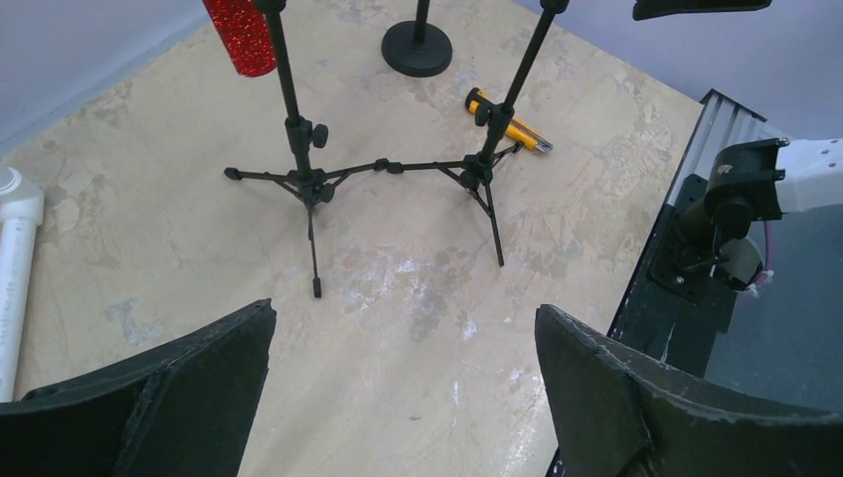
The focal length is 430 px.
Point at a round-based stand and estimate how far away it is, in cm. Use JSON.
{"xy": [420, 60], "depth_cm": 63.6}
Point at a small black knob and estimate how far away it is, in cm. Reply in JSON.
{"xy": [320, 131], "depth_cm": 38.7}
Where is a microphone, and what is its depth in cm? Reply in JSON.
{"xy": [233, 24], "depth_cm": 32.7}
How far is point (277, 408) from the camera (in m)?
0.42
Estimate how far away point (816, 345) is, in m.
0.53
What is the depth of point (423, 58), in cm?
63.9
